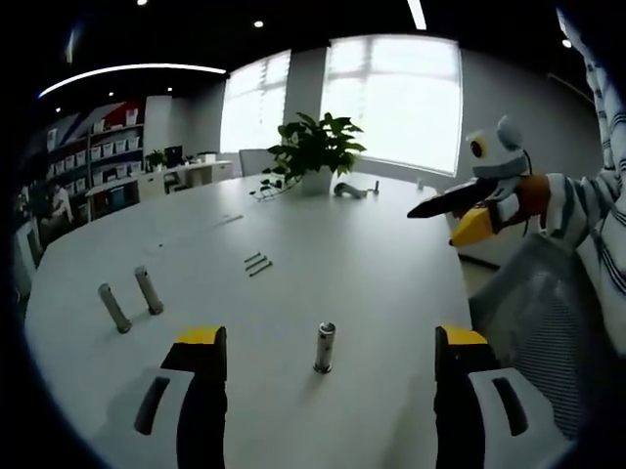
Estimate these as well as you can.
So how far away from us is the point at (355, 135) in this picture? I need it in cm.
231.9 cm
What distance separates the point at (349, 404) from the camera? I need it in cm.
14.1 cm
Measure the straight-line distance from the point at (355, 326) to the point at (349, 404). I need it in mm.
103 mm
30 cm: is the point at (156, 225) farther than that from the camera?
Yes
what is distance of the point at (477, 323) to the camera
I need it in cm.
24.5 cm
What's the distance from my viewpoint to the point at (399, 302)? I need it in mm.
280 mm
